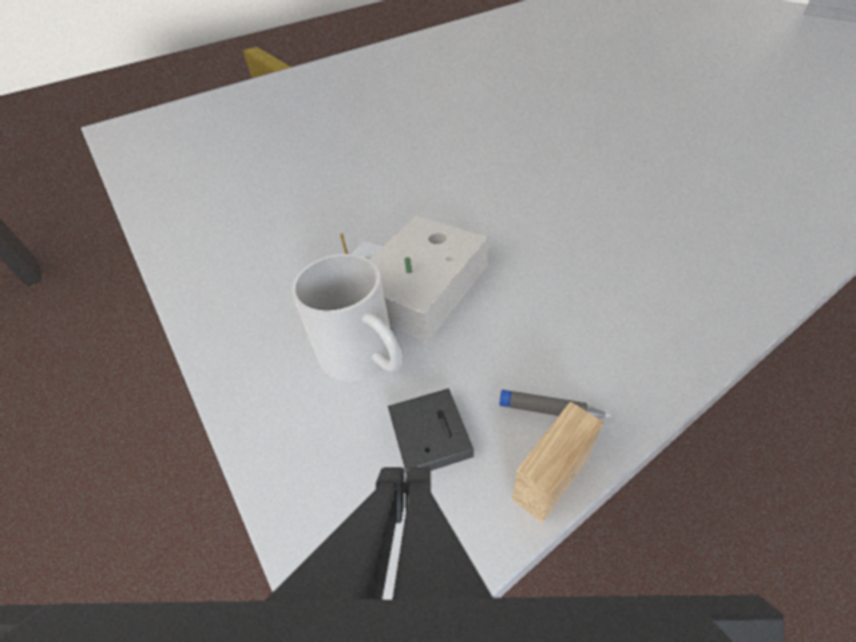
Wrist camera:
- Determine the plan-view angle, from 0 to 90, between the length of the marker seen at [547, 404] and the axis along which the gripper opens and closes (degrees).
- Roughly 14°
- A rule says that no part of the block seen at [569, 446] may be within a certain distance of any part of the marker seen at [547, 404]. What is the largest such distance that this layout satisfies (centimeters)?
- Roughly 1.6 cm
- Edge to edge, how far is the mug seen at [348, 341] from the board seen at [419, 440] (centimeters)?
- Roughly 2.7 cm
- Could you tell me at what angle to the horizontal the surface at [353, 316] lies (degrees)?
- Roughly 89°
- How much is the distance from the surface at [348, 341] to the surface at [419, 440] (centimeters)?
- Roughly 10.2 cm
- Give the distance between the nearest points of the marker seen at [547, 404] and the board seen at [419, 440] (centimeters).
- Roughly 3.7 cm
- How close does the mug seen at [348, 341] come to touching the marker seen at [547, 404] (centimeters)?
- Roughly 8.9 cm
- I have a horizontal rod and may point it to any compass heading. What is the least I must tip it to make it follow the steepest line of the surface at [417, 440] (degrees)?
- Roughly 0°
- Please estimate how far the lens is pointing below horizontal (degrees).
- Roughly 47°
